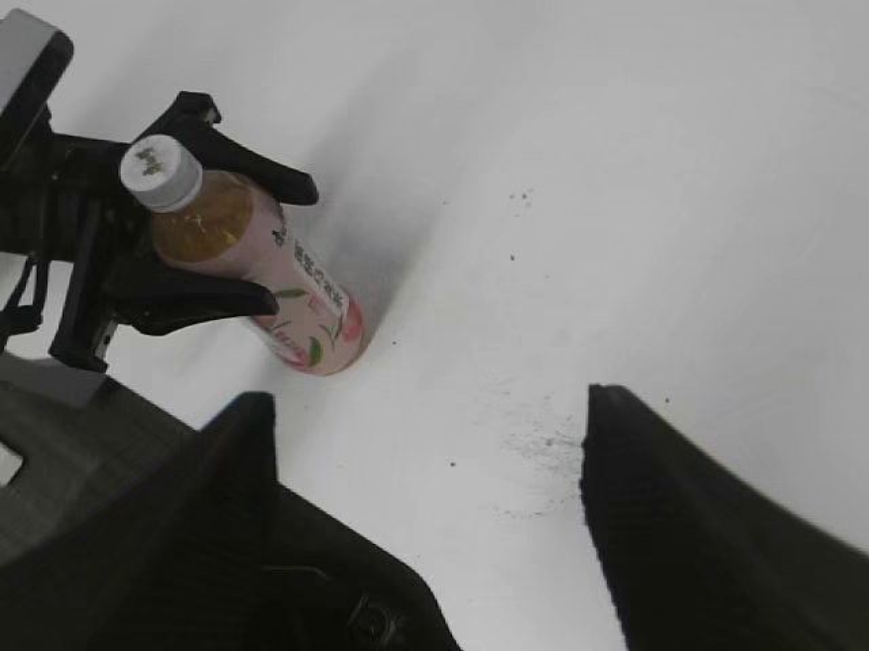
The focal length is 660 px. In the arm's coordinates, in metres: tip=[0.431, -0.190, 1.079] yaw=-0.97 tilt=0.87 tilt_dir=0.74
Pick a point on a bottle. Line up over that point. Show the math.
Bottle: pixel (302, 301)
Spot straight below the gripper: (513, 558)
Offset right in the image ≈ -0.104 m
Offset up in the image ≈ 0.131 m
Image right, in the arm's axes = (cos(yaw), sin(yaw)) = (cos(-0.97), sin(-0.97)) = (0.565, -0.825)
Image up, in the arm's axes = (-sin(yaw), cos(yaw)) = (0.825, 0.565)
Move = offset right · image right + offset up · image up = -0.104 · (0.565, -0.825) + 0.131 · (0.825, 0.565) = (0.049, 0.160) m
Goal = tip + move = (0.431, -0.190) + (0.049, 0.160) = (0.480, -0.030) m
Length of the move = √(0.049² + 0.160²) = 0.167 m
Already lined up (within 0.02 m)? 0.167 ≥ 0.02, so no
